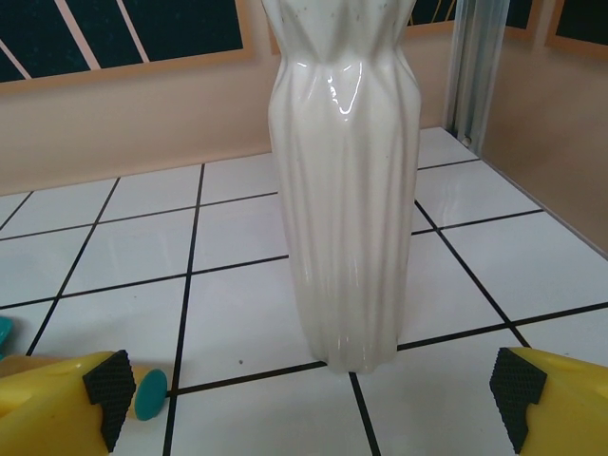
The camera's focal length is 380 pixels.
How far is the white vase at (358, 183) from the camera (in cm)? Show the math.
Physical span ≈ 5.3 cm
Opposite edges: (278, 188), (415, 181)
Span in pixels = √((415 − 278)² + (188 − 181)²) = 137 px
Depth = focal length × physical span / span in pixels = 380 × 5.3 / 137 = 14.7 cm
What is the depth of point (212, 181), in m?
0.409
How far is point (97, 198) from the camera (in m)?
0.407
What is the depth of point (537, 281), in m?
0.249
